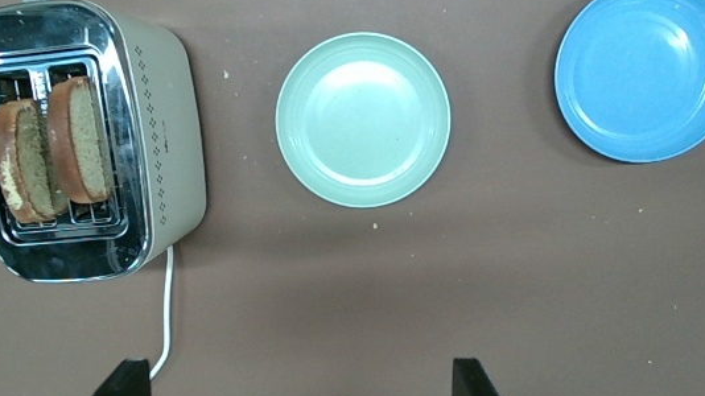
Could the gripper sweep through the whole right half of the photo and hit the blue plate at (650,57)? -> Yes.
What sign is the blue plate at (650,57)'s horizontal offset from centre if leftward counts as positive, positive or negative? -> Negative.
